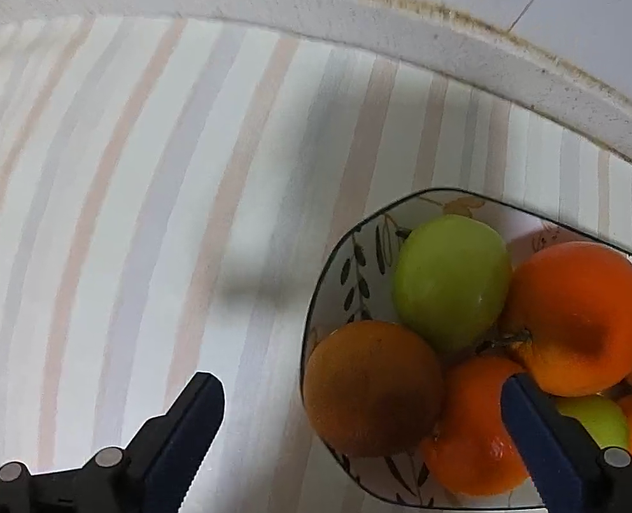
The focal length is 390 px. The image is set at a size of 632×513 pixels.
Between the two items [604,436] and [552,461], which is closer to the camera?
[552,461]

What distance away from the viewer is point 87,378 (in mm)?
173

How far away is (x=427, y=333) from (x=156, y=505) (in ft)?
0.374

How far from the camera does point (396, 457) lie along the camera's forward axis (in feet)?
0.534

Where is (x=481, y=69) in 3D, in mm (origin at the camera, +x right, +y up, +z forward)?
(98, 116, 204)

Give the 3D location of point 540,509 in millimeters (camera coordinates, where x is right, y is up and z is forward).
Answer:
(134, -157, 173)

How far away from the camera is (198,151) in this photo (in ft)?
0.653

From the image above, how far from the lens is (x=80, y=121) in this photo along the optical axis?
0.648ft

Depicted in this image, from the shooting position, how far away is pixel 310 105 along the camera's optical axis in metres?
0.208

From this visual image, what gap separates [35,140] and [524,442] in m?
0.287

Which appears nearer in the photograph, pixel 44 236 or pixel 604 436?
pixel 604 436

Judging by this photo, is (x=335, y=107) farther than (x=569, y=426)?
Yes

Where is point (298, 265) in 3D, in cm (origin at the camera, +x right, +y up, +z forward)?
(-0.9, -0.4, 19.2)

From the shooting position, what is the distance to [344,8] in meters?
0.188

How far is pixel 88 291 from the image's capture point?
181 mm

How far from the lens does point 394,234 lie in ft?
0.581

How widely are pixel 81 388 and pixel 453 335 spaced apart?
0.608 feet

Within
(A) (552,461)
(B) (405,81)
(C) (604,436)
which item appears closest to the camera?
(A) (552,461)

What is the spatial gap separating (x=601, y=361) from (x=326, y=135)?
17.5cm

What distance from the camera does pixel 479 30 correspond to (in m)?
0.181

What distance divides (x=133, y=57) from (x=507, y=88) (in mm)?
240

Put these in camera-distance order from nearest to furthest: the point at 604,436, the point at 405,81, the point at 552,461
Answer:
1. the point at 552,461
2. the point at 604,436
3. the point at 405,81

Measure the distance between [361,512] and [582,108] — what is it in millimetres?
280
